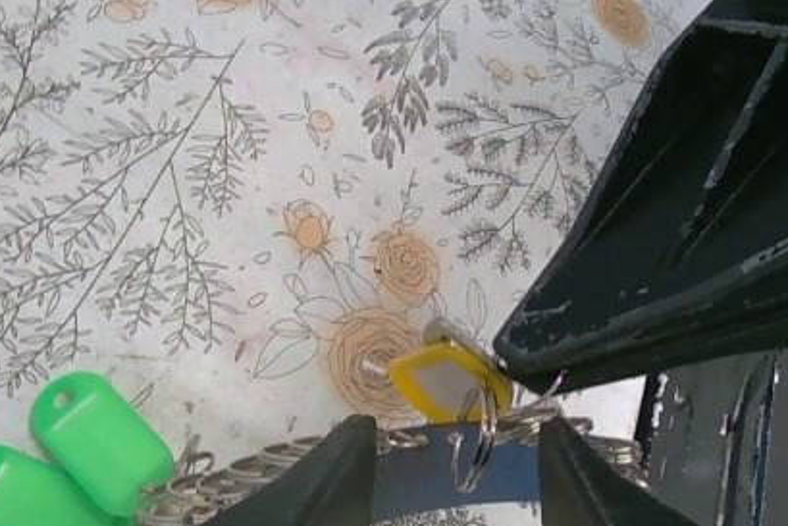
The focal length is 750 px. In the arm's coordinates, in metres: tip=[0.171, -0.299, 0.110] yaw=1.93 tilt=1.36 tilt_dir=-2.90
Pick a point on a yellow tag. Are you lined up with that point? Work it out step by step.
Yellow tag: pixel (438, 376)
Where the gripper would land if lowered vertically: (423, 444)
Offset right in the picture ≈ 0.003 m
Offset up in the picture ≈ 0.016 m
Picture right, in the arm's axes = (cos(yaw), sin(yaw)) = (cos(1.93), sin(1.93)) = (-0.352, 0.936)
Picture up, in the arm's axes = (-sin(yaw), cos(yaw)) = (-0.936, -0.352)
Move = offset right * picture right + offset up * picture up = 0.003 * (-0.352, 0.936) + 0.016 * (-0.936, -0.352) = (-0.016, -0.003) m
New position = tip + move = (0.171, -0.299) + (-0.016, -0.003) = (0.155, -0.302) m
Distance to move = sqrt((-0.016)^2 + (-0.003)^2) = 0.016 m
Lined up (within 0.02 m)? 0.016 < 0.02, so yes
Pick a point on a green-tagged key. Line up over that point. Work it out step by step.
Green-tagged key: pixel (83, 420)
Where the gripper would land if lowered vertically: (423, 444)
Offset right in the picture ≈ -0.064 m
Offset up in the picture ≈ 0.017 m
Picture right, in the arm's axes = (cos(yaw), sin(yaw)) = (cos(1.93), sin(1.93)) = (-0.352, 0.936)
Picture up, in the arm's axes = (-sin(yaw), cos(yaw)) = (-0.936, -0.352)
Move = offset right * picture right + offset up * picture up = -0.064 * (-0.352, 0.936) + 0.017 * (-0.936, -0.352) = (0.007, -0.066) m
New position = tip + move = (0.171, -0.299) + (0.007, -0.066) = (0.178, -0.365) m
Distance to move = sqrt(0.007^2 + (-0.066)^2) = 0.066 m
Lined up before the move (within 0.02 m)? 0.066 >= 0.02, so no
